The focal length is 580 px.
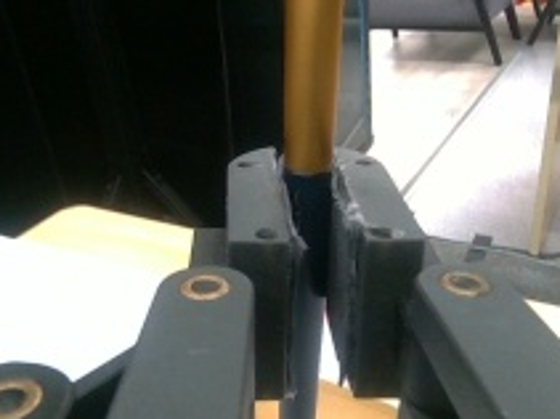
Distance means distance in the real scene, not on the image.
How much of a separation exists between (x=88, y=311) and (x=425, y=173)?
5.954ft

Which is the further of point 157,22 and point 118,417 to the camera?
point 157,22

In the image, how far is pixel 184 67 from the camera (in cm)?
134.4

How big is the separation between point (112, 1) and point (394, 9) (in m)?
2.159

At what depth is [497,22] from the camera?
3537mm

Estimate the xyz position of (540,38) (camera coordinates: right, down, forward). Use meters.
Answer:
(1.559, -1.028, 3.520)

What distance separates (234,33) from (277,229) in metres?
1.258

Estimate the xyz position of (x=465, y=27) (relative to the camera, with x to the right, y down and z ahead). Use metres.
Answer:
(1.002, -0.982, 3.160)

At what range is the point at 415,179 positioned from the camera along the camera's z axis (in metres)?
2.070

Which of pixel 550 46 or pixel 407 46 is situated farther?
pixel 407 46

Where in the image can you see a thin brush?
(314, 46)

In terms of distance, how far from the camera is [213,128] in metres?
1.383

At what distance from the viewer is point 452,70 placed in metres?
3.132

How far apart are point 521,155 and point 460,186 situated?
336 millimetres

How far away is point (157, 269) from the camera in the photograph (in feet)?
1.641

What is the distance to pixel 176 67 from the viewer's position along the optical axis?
1.356 meters

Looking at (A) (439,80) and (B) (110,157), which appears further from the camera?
(A) (439,80)

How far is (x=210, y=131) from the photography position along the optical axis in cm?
138.8
